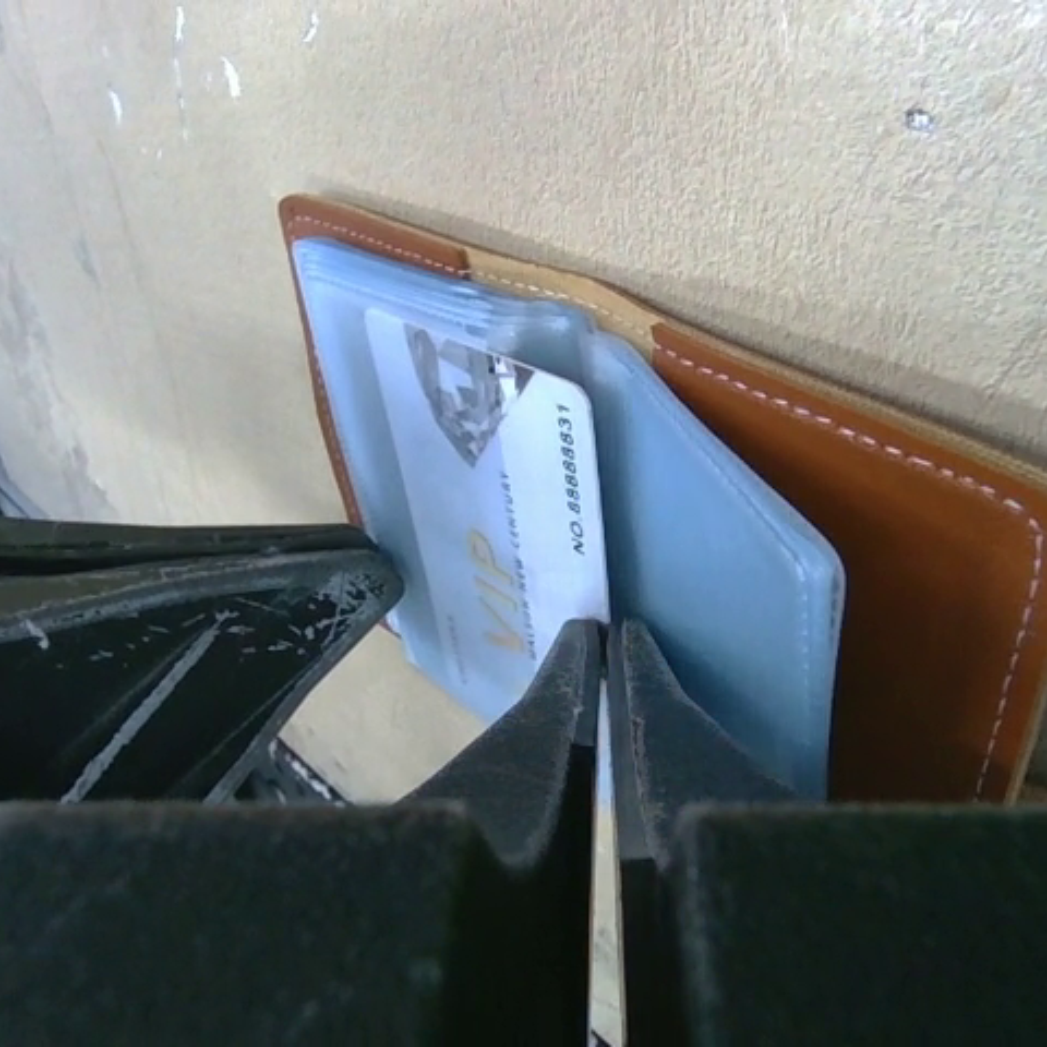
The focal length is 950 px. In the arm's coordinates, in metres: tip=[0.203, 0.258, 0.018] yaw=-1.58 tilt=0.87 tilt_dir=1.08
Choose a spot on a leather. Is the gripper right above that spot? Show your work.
Leather: at (954, 528)
Where the gripper would land: (654, 608)
Error right in the picture: about 0.051 m
Error up in the picture: about 0.039 m
Picture right, in the arm's axes = (cos(yaw), sin(yaw)) = (cos(-1.58), sin(-1.58)) = (-0.009, -1.000)
Picture up, in the arm's axes = (-sin(yaw), cos(yaw)) = (1.000, -0.009)
Move = error right * picture right + error up * picture up = 0.051 * (-0.009, -1.000) + 0.039 * (1.000, -0.009) = (0.039, -0.051) m
Goal = tip + move = (0.203, 0.258) + (0.039, -0.051) = (0.242, 0.207) m
Length of the move = sqrt(0.039^2 + (-0.051)^2) = 0.064 m
Lined up (within 0.02 m)? 0.064 >= 0.02, so no
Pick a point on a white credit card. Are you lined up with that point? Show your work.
White credit card: at (491, 419)
Where the gripper would land: (654, 608)
Error right in the picture: about -0.023 m
Error up in the picture: about 0.030 m
Picture right, in the arm's axes = (cos(yaw), sin(yaw)) = (cos(-1.58), sin(-1.58)) = (-0.009, -1.000)
Picture up, in the arm's axes = (-sin(yaw), cos(yaw)) = (1.000, -0.009)
Move = error right * picture right + error up * picture up = -0.023 * (-0.009, -1.000) + 0.030 * (1.000, -0.009) = (0.030, 0.023) m
Goal = tip + move = (0.203, 0.258) + (0.030, 0.023) = (0.233, 0.281) m
Length of the move = sqrt(0.030^2 + 0.023^2) = 0.038 m
Lined up (within 0.02 m)? 0.038 >= 0.02, so no
